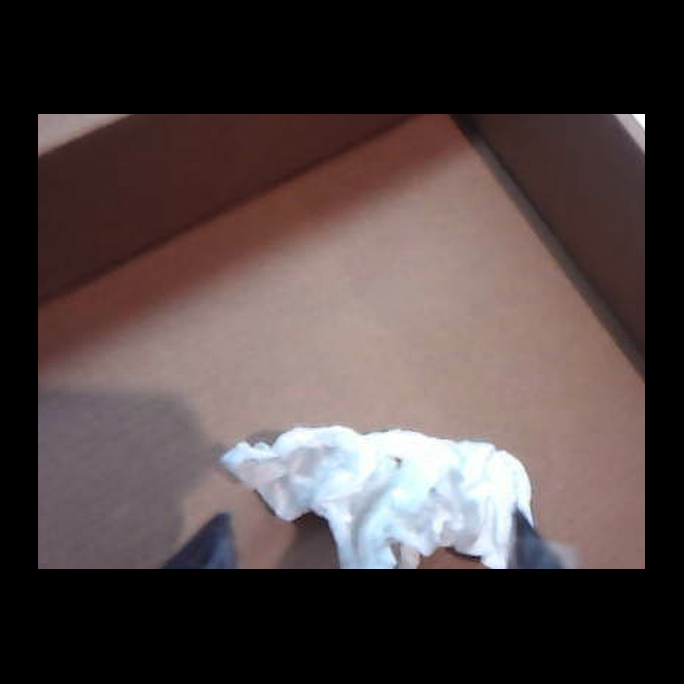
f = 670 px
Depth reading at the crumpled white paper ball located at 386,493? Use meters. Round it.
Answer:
0.15
